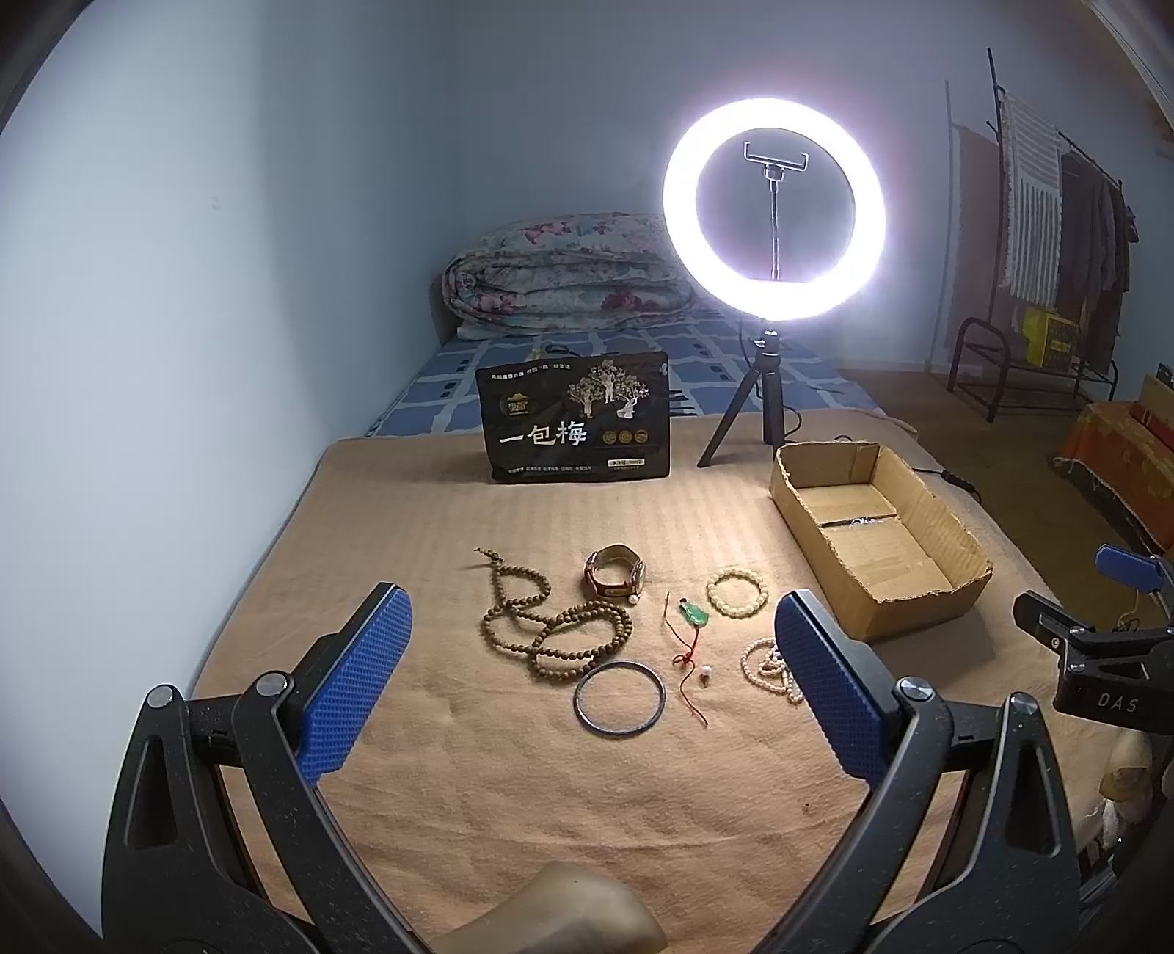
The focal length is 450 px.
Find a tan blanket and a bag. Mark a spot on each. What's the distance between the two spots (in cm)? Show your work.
Tan blanket: pixel (475, 780), depth ≈ 26.3 cm
Bag: pixel (556, 419), depth ≈ 57.1 cm
Gap in the image plane ≈ 28.9 cm
Depth gap = 57.1 − 26.3 = 30.8 cm
Distance = √(gap in the image plane² + depth gap²) = √(28.9² + 30.8²) = 42.2 cm
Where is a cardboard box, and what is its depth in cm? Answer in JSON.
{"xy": [890, 555], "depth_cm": 41.4}
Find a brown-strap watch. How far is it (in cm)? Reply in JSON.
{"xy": [613, 555], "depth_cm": 45.8}
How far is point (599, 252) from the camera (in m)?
1.123
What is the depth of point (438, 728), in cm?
29.9
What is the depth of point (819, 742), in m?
0.263
